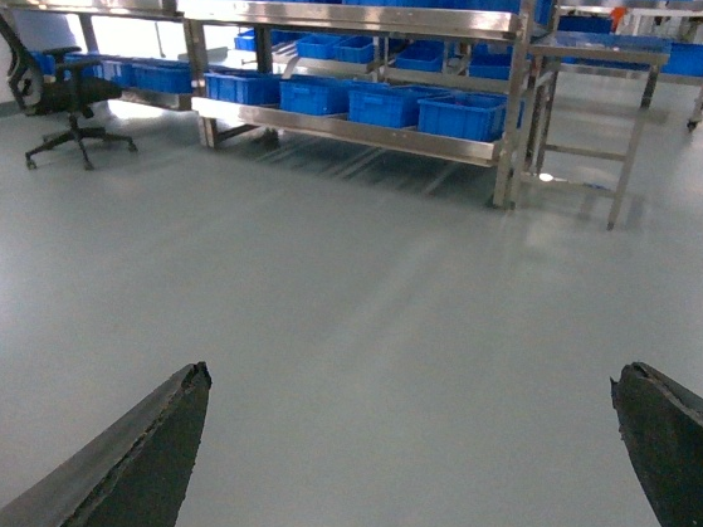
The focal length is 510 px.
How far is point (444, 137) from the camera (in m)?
2.353
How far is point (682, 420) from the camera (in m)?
0.082
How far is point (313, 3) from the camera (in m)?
2.355
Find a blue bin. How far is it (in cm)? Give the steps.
Location: (443, 117)
Edges: (420, 118), (504, 118)
Span in the image = 504 - 420 = 84 px
True span ≈ 39.9 cm
Depth = focal length · true span / span in the image = 510 · 39.9 / 84 = 242.2 cm
